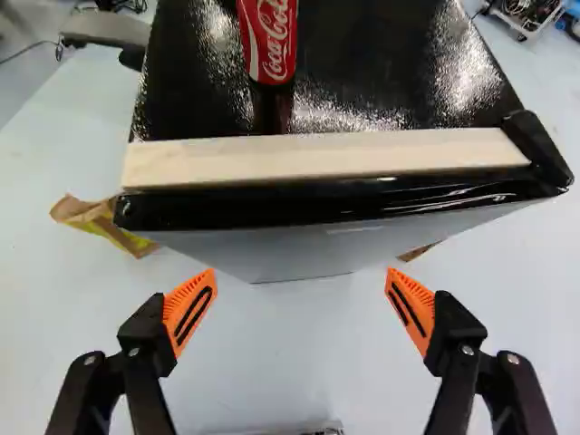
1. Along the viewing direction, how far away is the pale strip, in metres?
0.226 m
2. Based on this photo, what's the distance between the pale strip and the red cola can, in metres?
0.130 m
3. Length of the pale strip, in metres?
0.433 m
